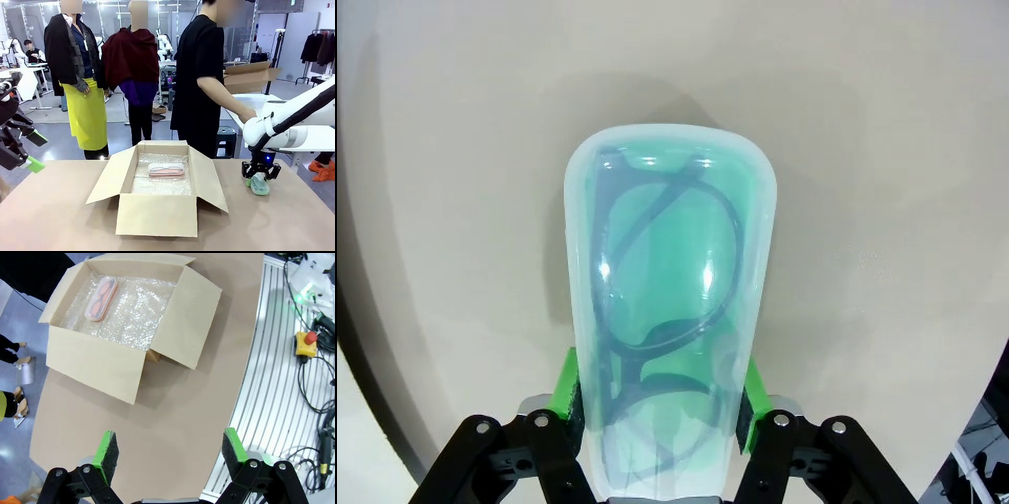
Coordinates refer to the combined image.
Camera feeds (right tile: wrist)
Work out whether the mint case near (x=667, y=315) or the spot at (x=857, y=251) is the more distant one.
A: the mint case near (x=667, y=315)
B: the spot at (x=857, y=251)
B
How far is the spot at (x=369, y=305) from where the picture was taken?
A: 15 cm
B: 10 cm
A
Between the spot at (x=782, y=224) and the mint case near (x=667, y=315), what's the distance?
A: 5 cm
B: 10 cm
A
